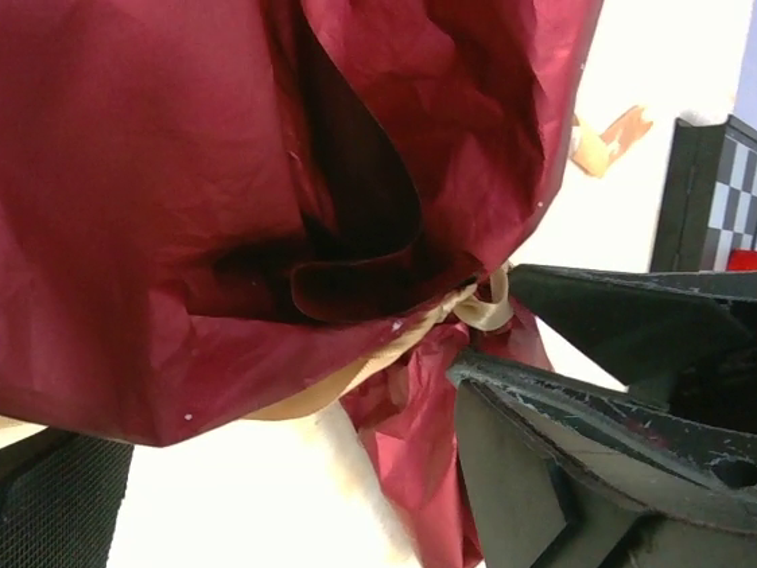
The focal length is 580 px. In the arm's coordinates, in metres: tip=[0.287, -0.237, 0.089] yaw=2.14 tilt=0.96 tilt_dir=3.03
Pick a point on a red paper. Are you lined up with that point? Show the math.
Red paper: at (51, 238)
Where the gripper would land if it went straight down: (159, 350)
Gap right in the image ≈ -0.068 m
Gap up in the image ≈ 0.042 m
Image right, in the arm's axes = (cos(yaw), sin(yaw)) = (cos(2.14), sin(2.14)) = (-0.539, 0.842)
Image up, in the arm's axes = (-sin(yaw), cos(yaw)) = (-0.842, -0.539)
Move = gap right * image right + gap up * image up = -0.068 * (-0.539, 0.842) + 0.042 * (-0.842, -0.539) = (0.001, -0.080) m
Target = tip + move = (0.287, -0.237) + (0.001, -0.080) = (0.288, -0.317) m
Length of the move = sqrt(0.001^2 + (-0.080)^2) = 0.080 m
Lined up (within 0.02 m)? 0.080 >= 0.02, so no
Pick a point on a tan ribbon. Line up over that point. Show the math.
Tan ribbon: at (484, 315)
Where the gripper would land if it went straight down: (159, 350)
Gap right in the image ≈ 0.076 m
Gap up in the image ≈ 0.013 m
Image right, in the arm's axes = (cos(yaw), sin(yaw)) = (cos(2.14), sin(2.14)) = (-0.539, 0.842)
Image up, in the arm's axes = (-sin(yaw), cos(yaw)) = (-0.842, -0.539)
Move = gap right * image right + gap up * image up = 0.076 * (-0.539, 0.842) + 0.013 * (-0.842, -0.539) = (-0.052, 0.057) m
Target = tip + move = (0.287, -0.237) + (-0.052, 0.057) = (0.235, -0.180) m
Length of the move = sqrt((-0.052)^2 + 0.057^2) = 0.077 m
Lined up already (within 0.02 m)? 0.077 >= 0.02, so no
